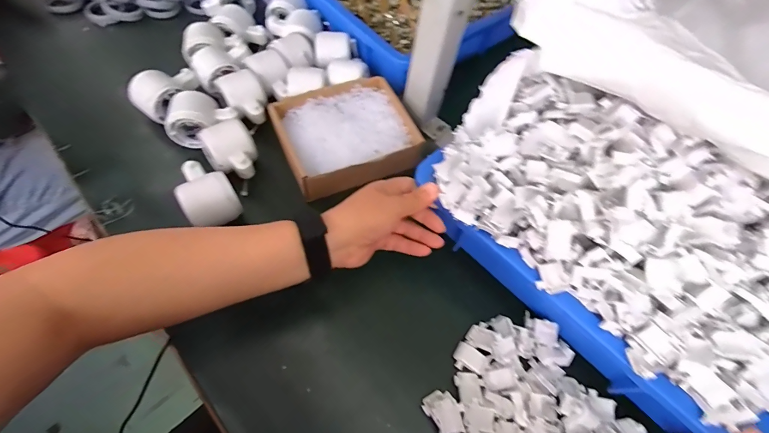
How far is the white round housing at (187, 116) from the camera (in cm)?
46.2
